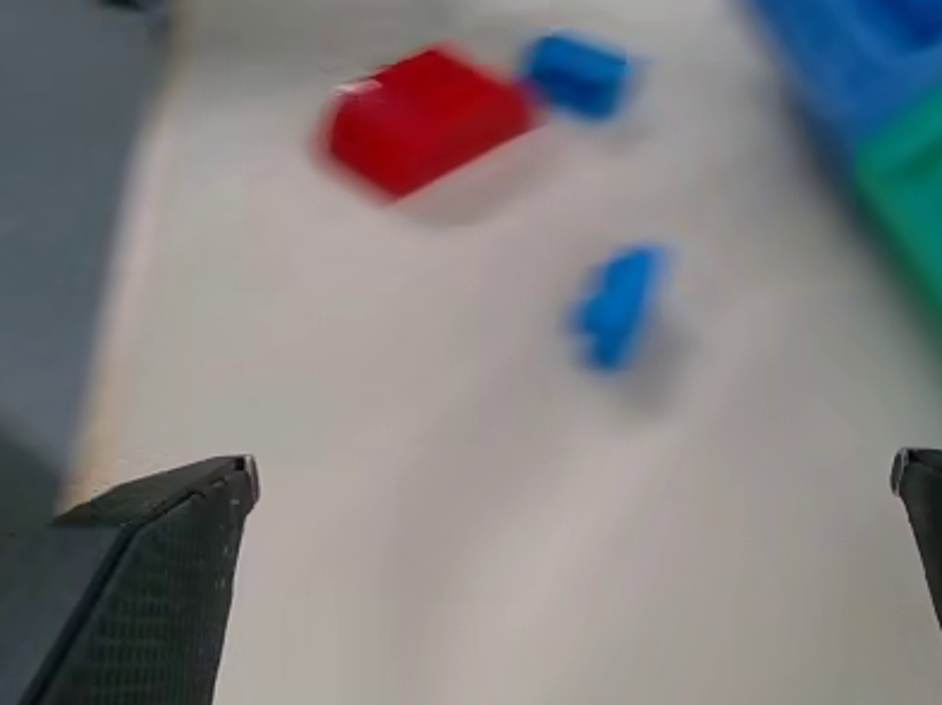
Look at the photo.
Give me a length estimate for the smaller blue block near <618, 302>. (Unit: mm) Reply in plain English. Based on the photo, the length of the smaller blue block near <618, 302> is estimated at 31 millimetres.
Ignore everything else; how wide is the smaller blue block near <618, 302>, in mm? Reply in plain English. The real-world width of the smaller blue block near <618, 302> is close to 17 millimetres.
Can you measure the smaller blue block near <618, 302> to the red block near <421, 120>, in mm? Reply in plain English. The vector from the smaller blue block near <618, 302> to the red block near <421, 120> has a length of 84 millimetres.
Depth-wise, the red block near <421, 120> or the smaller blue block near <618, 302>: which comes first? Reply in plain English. In the depth comparison of the red block near <421, 120> and the smaller blue block near <618, 302>, the closer one is the smaller blue block.
